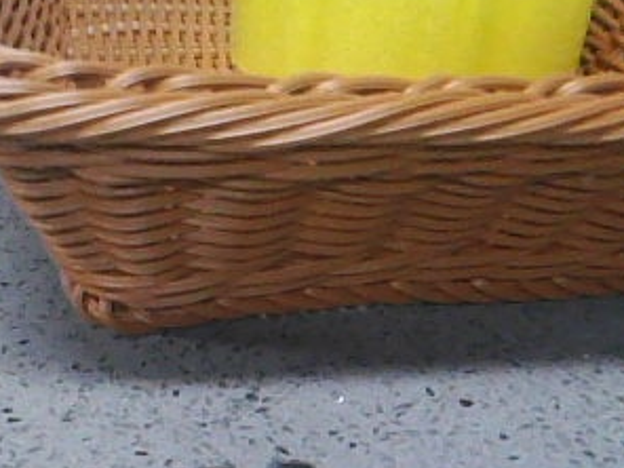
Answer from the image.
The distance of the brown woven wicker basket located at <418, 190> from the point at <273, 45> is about 11.9 cm.
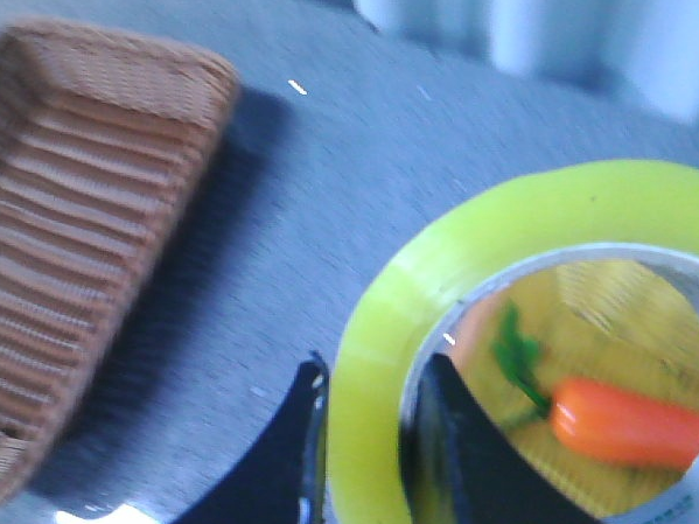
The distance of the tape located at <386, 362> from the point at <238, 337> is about 34.1 cm.
